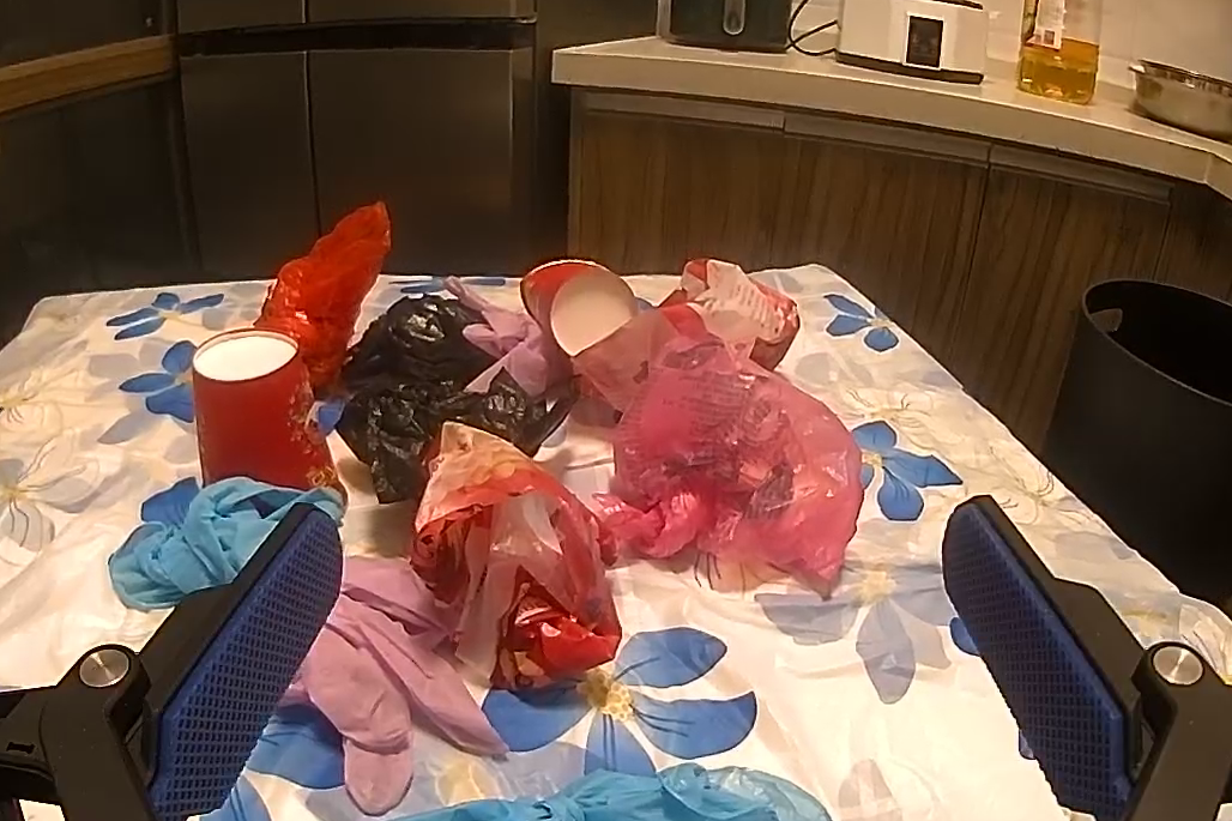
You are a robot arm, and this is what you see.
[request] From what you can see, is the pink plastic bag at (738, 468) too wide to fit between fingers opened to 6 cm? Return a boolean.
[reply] true
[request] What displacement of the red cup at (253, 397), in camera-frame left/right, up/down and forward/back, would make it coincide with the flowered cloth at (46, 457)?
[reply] left 17.7 cm, down 4.8 cm, forward 3.5 cm
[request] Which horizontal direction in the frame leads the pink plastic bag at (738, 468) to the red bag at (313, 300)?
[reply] left
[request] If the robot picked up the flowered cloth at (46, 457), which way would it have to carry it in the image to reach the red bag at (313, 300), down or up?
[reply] up
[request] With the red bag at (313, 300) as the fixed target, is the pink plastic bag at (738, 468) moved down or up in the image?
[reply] up
